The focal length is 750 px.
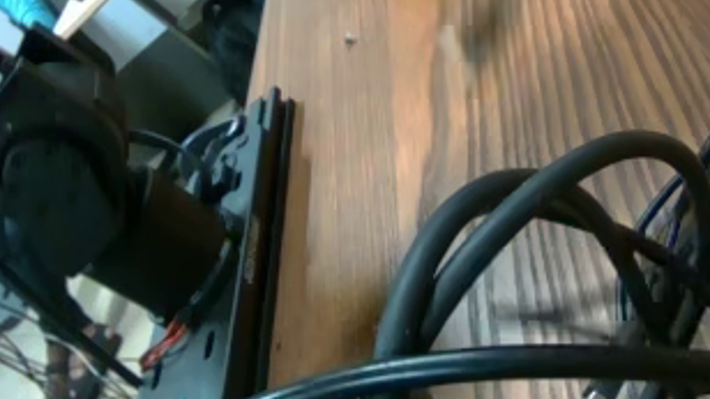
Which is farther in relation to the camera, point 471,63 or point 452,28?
point 452,28

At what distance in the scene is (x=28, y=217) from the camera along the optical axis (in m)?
0.308

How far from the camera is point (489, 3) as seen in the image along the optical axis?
1.309 ft

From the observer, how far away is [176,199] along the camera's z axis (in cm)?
37.0

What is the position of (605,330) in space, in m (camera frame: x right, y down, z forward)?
(0.082, 0.042, 0.244)

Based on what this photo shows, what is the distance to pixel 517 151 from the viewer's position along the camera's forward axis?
0.320m

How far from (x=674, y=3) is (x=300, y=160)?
0.236m

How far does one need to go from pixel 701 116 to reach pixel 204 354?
9.34 inches

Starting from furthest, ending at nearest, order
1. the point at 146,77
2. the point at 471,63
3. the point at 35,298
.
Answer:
the point at 146,77
the point at 471,63
the point at 35,298

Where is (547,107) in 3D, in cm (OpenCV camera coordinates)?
(8.4, -4.0, 32.1)

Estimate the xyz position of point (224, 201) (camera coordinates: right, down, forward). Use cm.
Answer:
(-7.4, 0.1, 43.5)

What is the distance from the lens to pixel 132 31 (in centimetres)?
252.1

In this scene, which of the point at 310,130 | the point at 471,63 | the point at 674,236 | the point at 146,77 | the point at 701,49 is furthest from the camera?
the point at 146,77

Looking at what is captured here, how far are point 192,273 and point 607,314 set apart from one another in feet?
0.674

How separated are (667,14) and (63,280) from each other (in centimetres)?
28.0

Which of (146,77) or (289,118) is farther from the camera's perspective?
(146,77)

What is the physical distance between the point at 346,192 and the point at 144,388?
13.9cm

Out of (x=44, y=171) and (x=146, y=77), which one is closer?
(x=44, y=171)

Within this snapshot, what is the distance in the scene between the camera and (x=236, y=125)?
1.610 ft

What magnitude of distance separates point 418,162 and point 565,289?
0.406ft

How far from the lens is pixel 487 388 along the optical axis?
0.873 feet

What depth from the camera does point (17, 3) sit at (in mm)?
2301

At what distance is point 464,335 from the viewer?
0.287 m
